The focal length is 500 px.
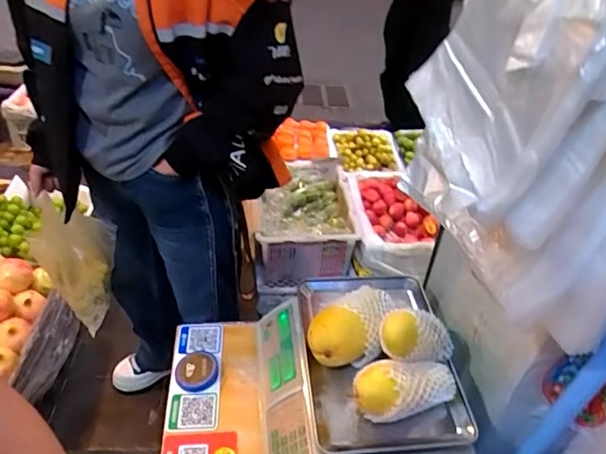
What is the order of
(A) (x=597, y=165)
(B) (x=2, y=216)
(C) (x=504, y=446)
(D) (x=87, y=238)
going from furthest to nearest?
(B) (x=2, y=216) > (D) (x=87, y=238) > (C) (x=504, y=446) > (A) (x=597, y=165)

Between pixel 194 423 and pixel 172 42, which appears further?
pixel 194 423

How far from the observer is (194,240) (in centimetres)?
106.9

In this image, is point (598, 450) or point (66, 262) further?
point (66, 262)

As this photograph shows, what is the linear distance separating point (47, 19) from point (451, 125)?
2.230 feet

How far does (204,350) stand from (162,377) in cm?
71.5

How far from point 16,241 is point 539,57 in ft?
5.447

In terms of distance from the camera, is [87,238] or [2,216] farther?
[2,216]

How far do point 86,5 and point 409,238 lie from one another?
1.015m

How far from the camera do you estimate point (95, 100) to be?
2.872 ft

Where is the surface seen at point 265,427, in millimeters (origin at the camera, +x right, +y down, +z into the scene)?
(-64, 343, 860)

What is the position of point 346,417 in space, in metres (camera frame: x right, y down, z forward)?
(0.069, 0.303, 0.800)

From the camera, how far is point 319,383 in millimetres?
830

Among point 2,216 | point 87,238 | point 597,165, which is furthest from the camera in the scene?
point 2,216

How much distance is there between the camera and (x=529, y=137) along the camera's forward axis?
0.493 m

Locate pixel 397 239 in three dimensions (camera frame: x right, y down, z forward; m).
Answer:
(0.284, 0.039, 1.509)

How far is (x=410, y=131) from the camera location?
229.7 cm

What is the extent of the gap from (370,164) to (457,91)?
59.40 inches

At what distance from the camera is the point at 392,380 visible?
726 mm

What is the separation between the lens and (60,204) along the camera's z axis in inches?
42.49

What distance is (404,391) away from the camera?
71.9 centimetres

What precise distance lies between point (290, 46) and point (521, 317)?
1.878 feet

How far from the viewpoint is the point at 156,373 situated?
1.617 meters
